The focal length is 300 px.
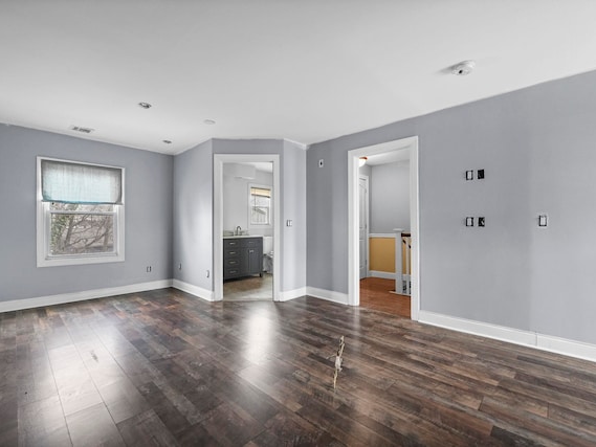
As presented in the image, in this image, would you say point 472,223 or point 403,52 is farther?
point 472,223

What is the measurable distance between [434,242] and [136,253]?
189 inches

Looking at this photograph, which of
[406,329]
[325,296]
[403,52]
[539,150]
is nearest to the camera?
[403,52]

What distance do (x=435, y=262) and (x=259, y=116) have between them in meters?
2.76

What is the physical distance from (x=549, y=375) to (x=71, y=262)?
5920mm

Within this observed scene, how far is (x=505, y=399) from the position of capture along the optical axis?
6.53 feet

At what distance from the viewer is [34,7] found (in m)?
1.85

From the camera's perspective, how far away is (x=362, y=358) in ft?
8.56

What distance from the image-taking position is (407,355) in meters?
2.66

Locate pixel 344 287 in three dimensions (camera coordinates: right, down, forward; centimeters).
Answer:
(69, 96, 445)

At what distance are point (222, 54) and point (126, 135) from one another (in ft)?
9.89

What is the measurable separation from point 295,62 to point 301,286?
3.39 meters

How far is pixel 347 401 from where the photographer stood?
77.5 inches

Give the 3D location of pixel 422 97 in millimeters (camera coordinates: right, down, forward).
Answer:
(1313, -1322, 3122)

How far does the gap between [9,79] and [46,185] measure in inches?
81.6

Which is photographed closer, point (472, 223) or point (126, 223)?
point (472, 223)

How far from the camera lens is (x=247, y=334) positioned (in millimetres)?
3198

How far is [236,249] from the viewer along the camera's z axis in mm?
6258

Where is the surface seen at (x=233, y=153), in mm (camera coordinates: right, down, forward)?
(-1014, -1096, 4662)

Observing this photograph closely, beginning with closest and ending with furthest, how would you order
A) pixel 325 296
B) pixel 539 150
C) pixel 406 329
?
pixel 539 150 < pixel 406 329 < pixel 325 296

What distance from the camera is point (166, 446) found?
5.17 ft

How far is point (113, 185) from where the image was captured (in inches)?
198
